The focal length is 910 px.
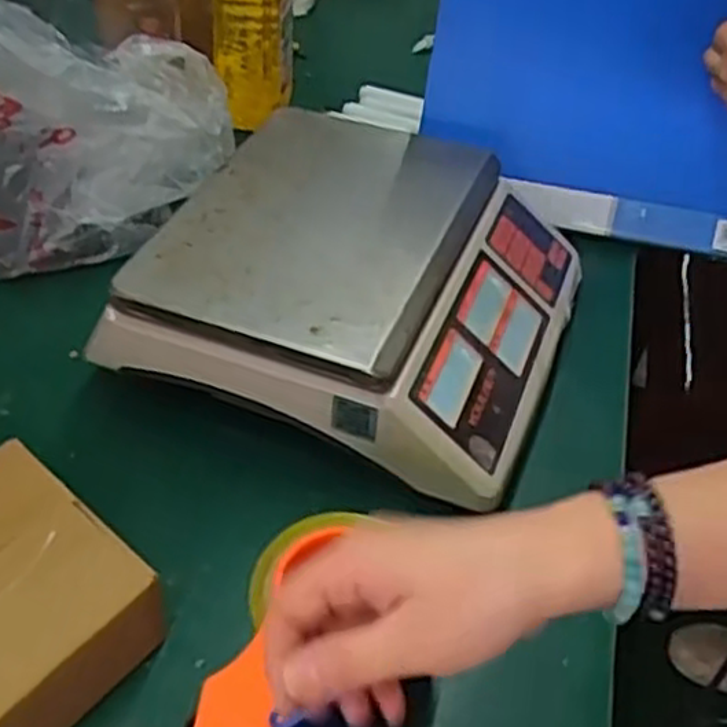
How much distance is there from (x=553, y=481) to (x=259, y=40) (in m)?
0.546

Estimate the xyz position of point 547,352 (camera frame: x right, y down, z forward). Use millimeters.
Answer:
(138, -9, 695)

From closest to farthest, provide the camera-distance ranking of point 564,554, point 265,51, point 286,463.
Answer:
point 564,554, point 286,463, point 265,51

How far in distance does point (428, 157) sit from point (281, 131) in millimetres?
122

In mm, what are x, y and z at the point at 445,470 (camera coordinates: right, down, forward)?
(51, 66, 573)

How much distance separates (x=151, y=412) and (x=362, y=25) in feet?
2.267

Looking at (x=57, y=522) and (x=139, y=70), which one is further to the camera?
(x=139, y=70)

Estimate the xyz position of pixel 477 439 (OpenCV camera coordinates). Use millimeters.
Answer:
(72, 47, 588)

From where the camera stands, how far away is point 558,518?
1.142ft

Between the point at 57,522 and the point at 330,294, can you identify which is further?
the point at 330,294

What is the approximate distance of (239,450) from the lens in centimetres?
62.4

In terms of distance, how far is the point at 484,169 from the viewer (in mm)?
712

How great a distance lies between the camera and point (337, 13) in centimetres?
113.8

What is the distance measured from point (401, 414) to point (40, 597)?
0.228 meters

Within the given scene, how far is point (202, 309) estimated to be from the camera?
0.567m

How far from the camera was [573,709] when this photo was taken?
0.499 m

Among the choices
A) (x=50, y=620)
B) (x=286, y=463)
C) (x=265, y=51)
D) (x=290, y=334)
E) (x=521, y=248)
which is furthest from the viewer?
(x=265, y=51)

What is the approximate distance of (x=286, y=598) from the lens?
350 millimetres

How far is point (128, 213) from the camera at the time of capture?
76.7 cm

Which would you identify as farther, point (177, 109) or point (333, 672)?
point (177, 109)

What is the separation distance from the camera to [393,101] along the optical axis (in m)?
0.973

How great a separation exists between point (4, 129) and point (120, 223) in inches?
4.60

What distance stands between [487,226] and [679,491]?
0.367 metres
